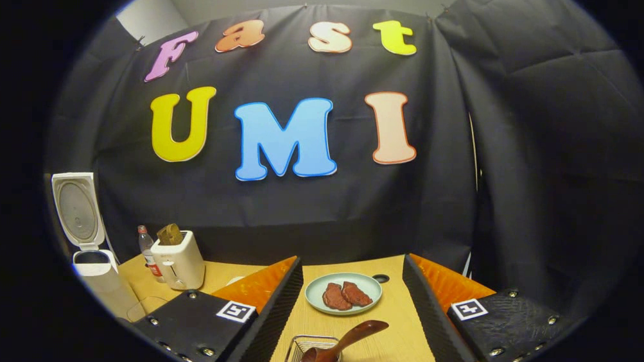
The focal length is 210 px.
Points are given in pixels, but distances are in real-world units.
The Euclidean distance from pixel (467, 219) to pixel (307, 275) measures 627 millimetres.
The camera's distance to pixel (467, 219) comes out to 640 millimetres.
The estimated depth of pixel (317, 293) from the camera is 478 millimetres.
